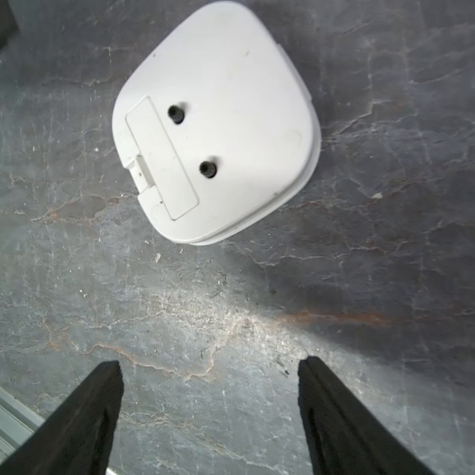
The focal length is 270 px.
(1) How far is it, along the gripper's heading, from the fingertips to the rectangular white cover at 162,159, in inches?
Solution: about 2.8 inches
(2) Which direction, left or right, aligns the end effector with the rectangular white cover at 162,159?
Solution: left
